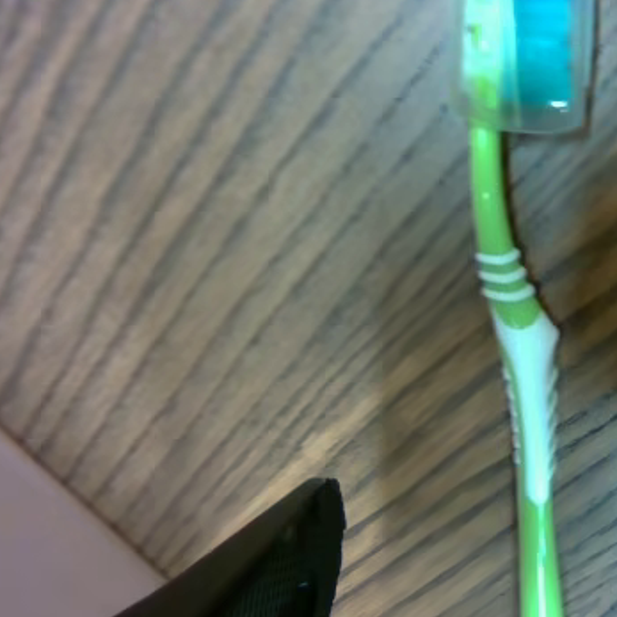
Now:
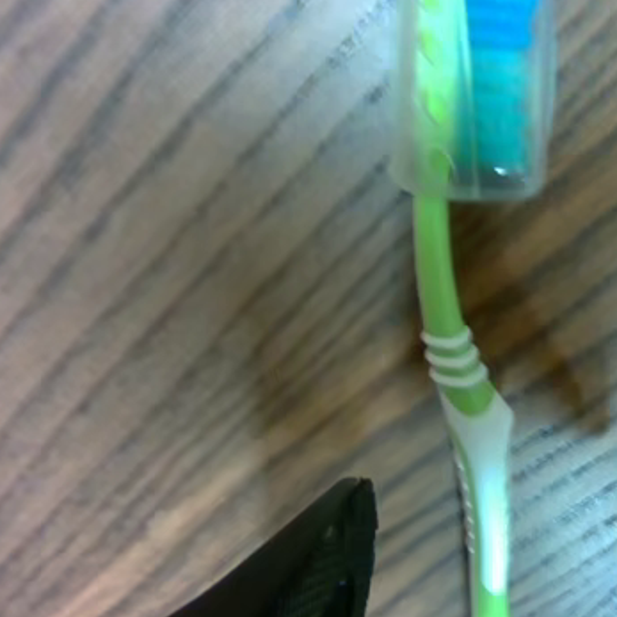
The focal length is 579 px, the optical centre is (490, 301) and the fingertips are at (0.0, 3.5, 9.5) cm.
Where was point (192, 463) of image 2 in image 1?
[338, 390]
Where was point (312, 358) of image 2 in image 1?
[436, 297]
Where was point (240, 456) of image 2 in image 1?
[376, 385]
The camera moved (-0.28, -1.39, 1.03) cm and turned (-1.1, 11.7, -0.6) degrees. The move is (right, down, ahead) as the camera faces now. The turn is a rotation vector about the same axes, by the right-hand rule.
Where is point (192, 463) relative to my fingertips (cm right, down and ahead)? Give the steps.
Same point in image 1: (338, 390)
Lens distortion: small
With the camera's turn undone = (338, 390) rotated by (1.1, -11.7, 0.6) degrees = (202, 383)
Disparity in y = 383 − 463 = -80 px
Pixels from centre = 383 − 301 = 82 px
Depth = (focal length × move down − pixels from centre × move ahead) / disparity = (579 × (-1.39) − 82 × 1.03) / (-80) = (-804.81 − 84.46) / (-80) = -889.27 / (-80) = 11.1 cm
Right of the camera = (x − centre x) × depth / focal length = (192 − 490) × 11.1 / 579 = -5.7 cm
Down from the camera = (y − centre y) × depth / focal length = (463 − 301) × 11.1 / 579 = 3.1 cm
Offset = (right, down, depth) − fingertips = (-5.7, 3.1, 11.1) − (0.0, 3.5, 9.5) = (-5.7, -0.4, 1.6) cm
Between the fingers? no
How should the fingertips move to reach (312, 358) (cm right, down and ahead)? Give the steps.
Same point in image 1: (436, 297)
Lens distortion: small
With the camera's turn undone = (436, 297) rotated by (1.1, -11.7, 0.6) degrees = (313, 284)
Disparity in y = 284 − 358 = -74 px
Pixels from centre = 284 − 301 = -17 px
Depth = (focal length × move down − pixels from centre × move ahead) / disparity = (579 × (-1.39) − (-17) × 1.03) / (-74) = (-804.81 − (-17.51)) / (-74) = -787.3 / (-74) = 10.6 cm
Right of the camera = (x − centre x) × depth / focal length = (312 − 490) × 10.6 / 579 = -3.3 cm
Down from the camera = (y − centre y) × depth / focal length = (358 − 301) × 10.6 / 579 = 1.0 cm
Offset = (right, down, depth) − fingertips = (-3.3, 1.0, 10.6) − (0.0, 3.5, 9.5) = (-3.3, -2.5, 1.1) cm
Between the fingers? no
